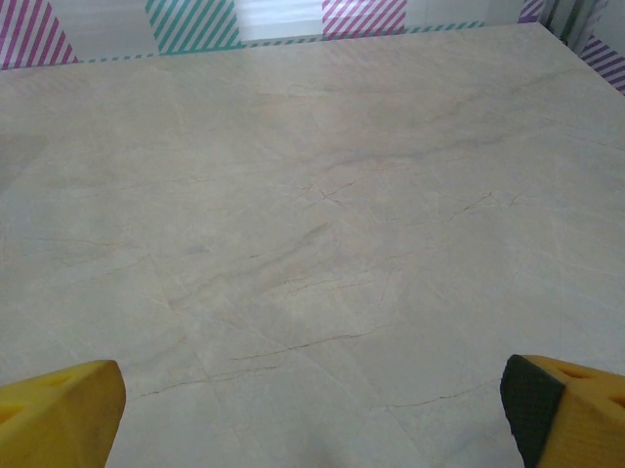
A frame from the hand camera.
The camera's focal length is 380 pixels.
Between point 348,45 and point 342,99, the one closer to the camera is point 342,99.
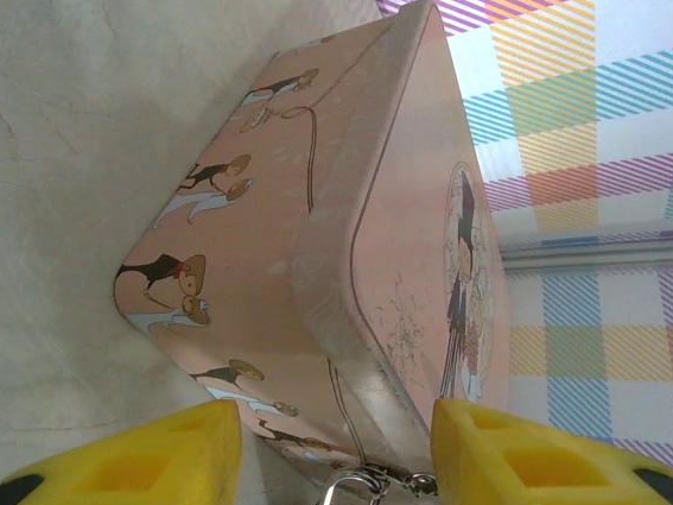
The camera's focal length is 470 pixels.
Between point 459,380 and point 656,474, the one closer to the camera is point 656,474.
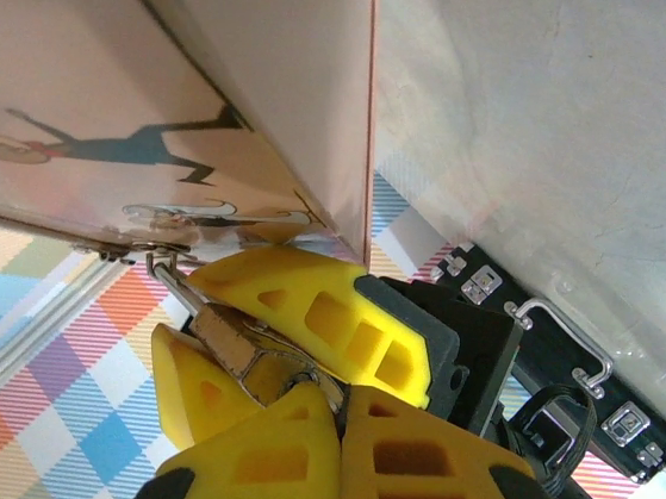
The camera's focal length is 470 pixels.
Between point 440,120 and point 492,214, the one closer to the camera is point 440,120.
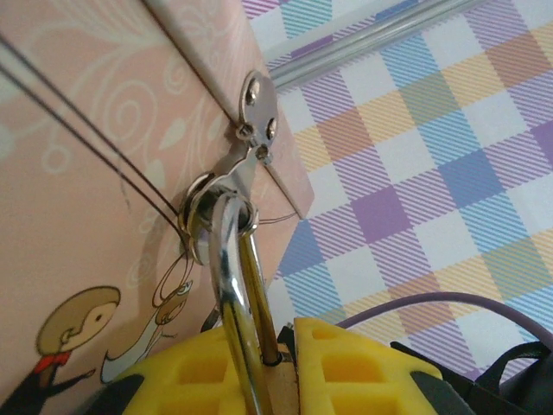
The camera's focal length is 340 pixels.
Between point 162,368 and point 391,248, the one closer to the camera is point 162,368.
